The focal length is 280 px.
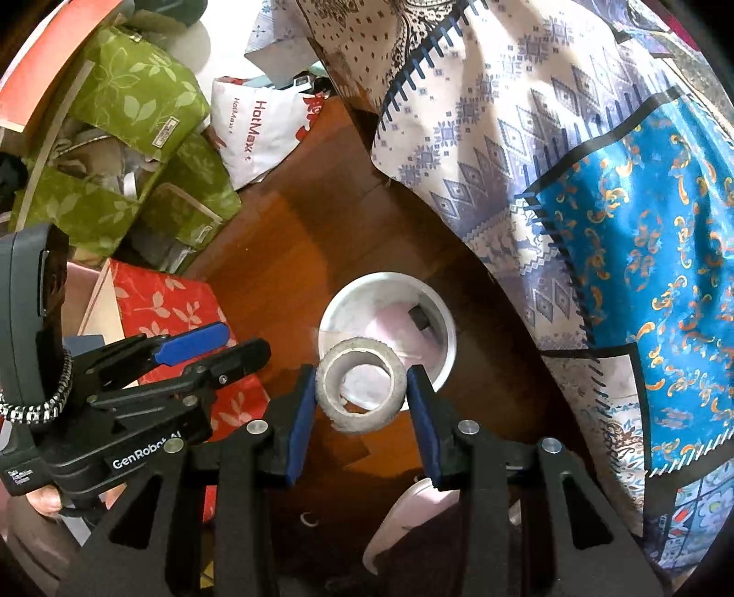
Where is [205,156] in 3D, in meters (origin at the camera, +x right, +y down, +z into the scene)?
(-0.389, -0.377, 0.577)

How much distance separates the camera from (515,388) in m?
0.464

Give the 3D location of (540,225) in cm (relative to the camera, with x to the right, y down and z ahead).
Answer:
(11.6, -5.0, 14.9)

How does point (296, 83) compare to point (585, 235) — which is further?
point (296, 83)

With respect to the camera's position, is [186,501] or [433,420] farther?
[433,420]

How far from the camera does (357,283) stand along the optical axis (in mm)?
381

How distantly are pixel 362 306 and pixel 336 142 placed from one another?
1.547 ft

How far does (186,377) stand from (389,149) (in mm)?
192

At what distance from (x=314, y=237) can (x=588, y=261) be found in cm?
57.3

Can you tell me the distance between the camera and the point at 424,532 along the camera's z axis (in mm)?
324

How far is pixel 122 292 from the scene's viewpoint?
400 millimetres

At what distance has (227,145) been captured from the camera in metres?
0.603

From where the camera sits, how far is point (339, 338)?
434 mm

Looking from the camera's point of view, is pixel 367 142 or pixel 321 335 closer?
pixel 321 335

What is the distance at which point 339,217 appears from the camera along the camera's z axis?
0.619m

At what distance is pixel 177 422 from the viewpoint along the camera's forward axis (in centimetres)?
8.1

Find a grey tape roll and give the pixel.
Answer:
(362,391)

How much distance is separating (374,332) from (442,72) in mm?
456
